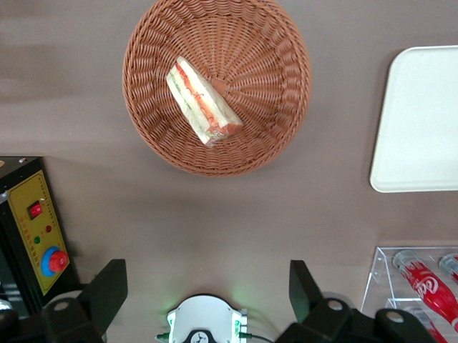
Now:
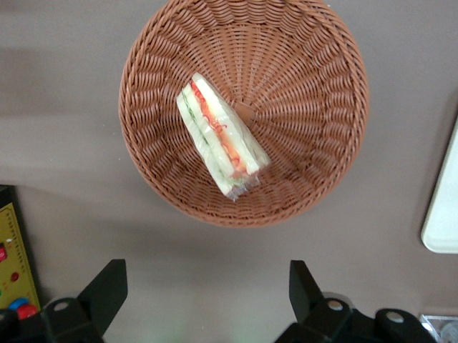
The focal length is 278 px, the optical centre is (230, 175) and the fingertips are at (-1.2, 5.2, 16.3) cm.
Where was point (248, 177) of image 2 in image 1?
[220, 129]
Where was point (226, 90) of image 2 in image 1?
[204, 68]
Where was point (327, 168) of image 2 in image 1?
[285, 126]
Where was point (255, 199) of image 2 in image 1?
[233, 154]
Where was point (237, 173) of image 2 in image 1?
[212, 127]
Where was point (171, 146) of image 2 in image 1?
[165, 116]
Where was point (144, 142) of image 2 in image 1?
[144, 113]
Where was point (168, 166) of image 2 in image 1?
[163, 132]
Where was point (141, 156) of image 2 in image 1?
[142, 123]
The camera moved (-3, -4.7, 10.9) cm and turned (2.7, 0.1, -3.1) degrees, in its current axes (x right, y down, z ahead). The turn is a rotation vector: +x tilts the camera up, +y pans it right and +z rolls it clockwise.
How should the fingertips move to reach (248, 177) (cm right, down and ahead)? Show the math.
Same point in image 1: (220, 129)
Lens distortion: small
Corrected for the turn = (220, 129) rotated by (-2.7, -0.1, 3.1) degrees = (222, 142)
Shift in y = 142 - 177 = -35 px
Pixels from centre = 142 - 175 = -33 px
Depth = (focal length × move down - pixels from centre × move ahead) / shift = (278 × (-4.7) - (-33) × 10.9) / (-35) = (-1306.6 - (-359.7)) / (-35) = -946.9 / (-35) = 27.1 cm
Right of the camera = (x - centre x) × depth / focal length = (248 - 230) × 27.1 / 278 = 1.8 cm
Down from the camera = (y - centre y) × depth / focal length = (177 - 175) × 27.1 / 278 = 0.2 cm
From the fingertips = (right, down, depth) - fingertips = (1.8, 0.2, 27.1) - (-1.2, 5.2, 16.3) = (3.0, -5.0, 10.8) cm
Is that point where the fingertips would close? no
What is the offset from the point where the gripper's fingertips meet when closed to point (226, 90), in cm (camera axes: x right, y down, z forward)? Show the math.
Same point in image 1: (204, 68)
Lens distortion: small
Corrected for the turn = (204, 68) rotated by (-2.7, -0.1, 3.1) degrees = (209, 82)
Shift in x = 209 - 226 = -17 px
Pixels from centre = 209 - 230 = -21 px
Depth = (focal length × move right - pixels from centre × move ahead) / shift = (278 × (-3) - (-21) × 10.9) / (-17) = (-834 - (-228.9)) / (-17) = -605.1 / (-17) = 35.6 cm
Right of the camera = (x - centre x) × depth / focal length = (226 - 230) × 35.6 / 278 = -0.5 cm
Down from the camera = (y - centre y) × depth / focal length = (90 - 175) × 35.6 / 278 = -10.9 cm
From the fingertips = (right, down, depth) - fingertips = (-0.5, -10.9, 35.6) - (-1.2, 5.2, 16.3) = (0.7, -16.1, 19.3) cm
Is that point where the fingertips would close? no
